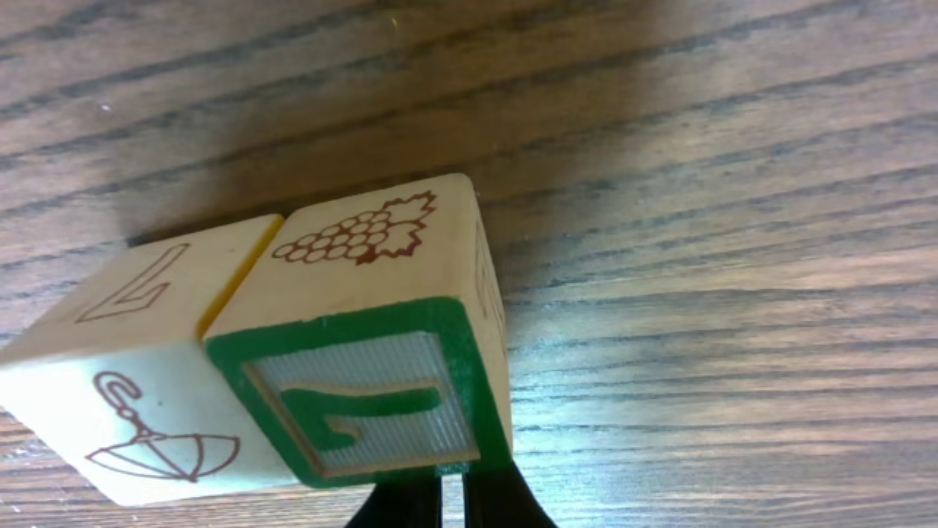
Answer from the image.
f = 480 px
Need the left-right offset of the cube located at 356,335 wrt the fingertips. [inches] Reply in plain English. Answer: To line the gripper up with the cube located at 356,335, it needs to move 0.4 in to the left.
